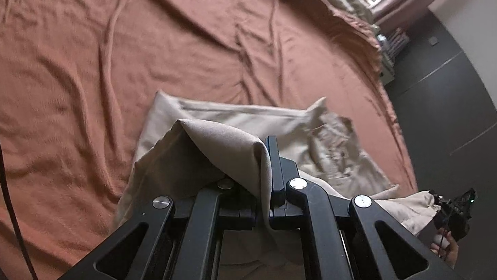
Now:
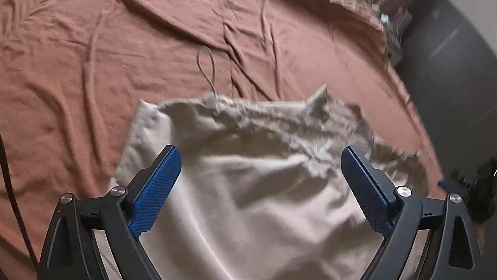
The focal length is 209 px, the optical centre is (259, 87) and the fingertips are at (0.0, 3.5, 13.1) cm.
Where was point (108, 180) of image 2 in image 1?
[123, 168]
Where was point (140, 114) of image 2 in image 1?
[158, 105]
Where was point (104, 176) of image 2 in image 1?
[119, 163]
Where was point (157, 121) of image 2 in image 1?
[175, 114]
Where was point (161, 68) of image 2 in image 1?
[177, 61]
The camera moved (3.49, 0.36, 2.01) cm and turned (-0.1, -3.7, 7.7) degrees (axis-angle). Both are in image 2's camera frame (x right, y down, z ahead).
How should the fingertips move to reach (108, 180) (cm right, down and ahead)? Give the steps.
Same point in image 1: (123, 168)
Lens distortion: too large to triangulate
Depth ≈ 15.0 cm
Right of the camera ≈ -14.8 cm
Down from the camera ≈ 9.2 cm
Offset = (right, down, depth) − fingertips = (-14.8, 9.2, 15.0) − (0.0, 3.5, 13.1) = (-14.8, 5.7, 1.9) cm
Between the fingers? no
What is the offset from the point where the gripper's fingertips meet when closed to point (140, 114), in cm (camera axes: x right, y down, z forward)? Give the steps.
Same point in image 1: (158, 105)
Lens distortion: too large to triangulate
Depth ≈ 20.1 cm
Right of the camera ≈ -13.1 cm
Down from the camera ≈ 3.0 cm
Offset = (right, down, depth) − fingertips = (-13.1, 3.0, 20.1) − (0.0, 3.5, 13.1) = (-13.1, -0.5, 7.0) cm
Between the fingers? no
